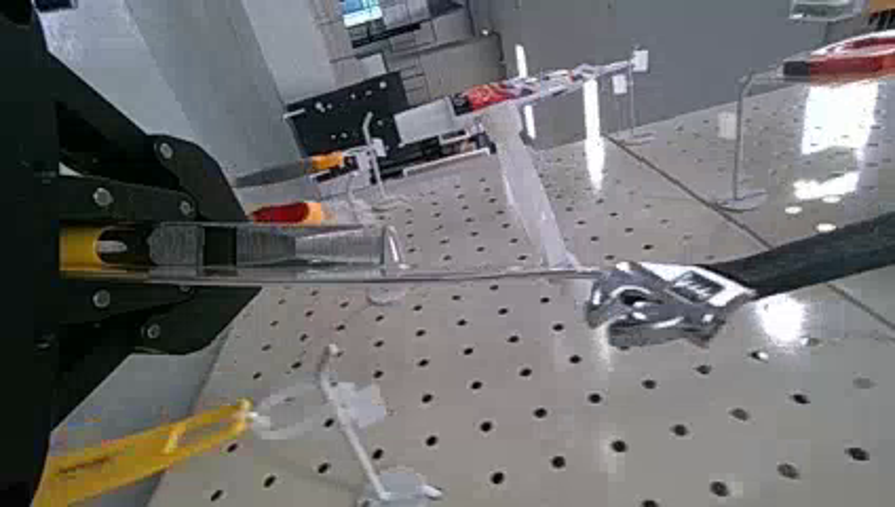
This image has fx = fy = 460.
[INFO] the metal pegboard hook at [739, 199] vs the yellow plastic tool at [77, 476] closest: The yellow plastic tool
